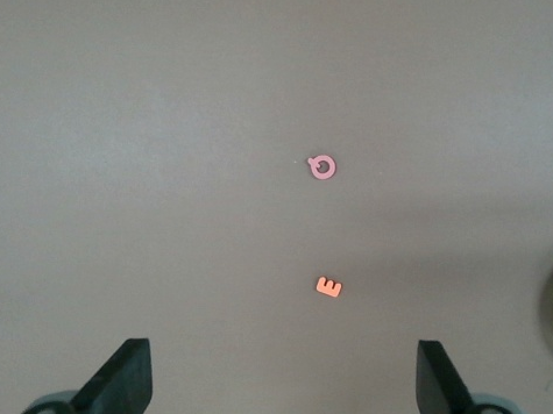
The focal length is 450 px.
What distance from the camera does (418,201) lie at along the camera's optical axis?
0.618 meters

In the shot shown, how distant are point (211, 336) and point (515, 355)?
43.7 cm

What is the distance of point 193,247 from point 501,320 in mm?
449

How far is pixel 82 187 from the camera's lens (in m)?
0.636

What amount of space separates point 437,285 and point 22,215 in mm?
583

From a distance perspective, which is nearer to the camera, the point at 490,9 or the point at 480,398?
the point at 490,9

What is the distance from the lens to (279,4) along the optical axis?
0.606 m

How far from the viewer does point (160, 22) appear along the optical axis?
61.5 centimetres

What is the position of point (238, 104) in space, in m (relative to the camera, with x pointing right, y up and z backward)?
(-0.051, 0.141, -0.619)

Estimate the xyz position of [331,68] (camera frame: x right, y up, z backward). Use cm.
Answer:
(7.6, 19.1, -61.0)

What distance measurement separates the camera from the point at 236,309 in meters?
0.641

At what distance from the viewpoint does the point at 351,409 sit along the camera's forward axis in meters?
0.646

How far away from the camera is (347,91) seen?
0.612 m

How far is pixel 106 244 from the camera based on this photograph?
64.1cm

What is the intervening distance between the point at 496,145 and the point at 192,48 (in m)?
0.442

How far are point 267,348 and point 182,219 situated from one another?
21.7 cm

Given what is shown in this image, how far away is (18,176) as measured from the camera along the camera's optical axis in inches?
25.15

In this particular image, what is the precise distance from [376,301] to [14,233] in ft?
1.670

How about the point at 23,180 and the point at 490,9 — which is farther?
the point at 23,180

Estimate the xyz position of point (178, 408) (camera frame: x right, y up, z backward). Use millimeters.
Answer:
(-137, -286, -656)
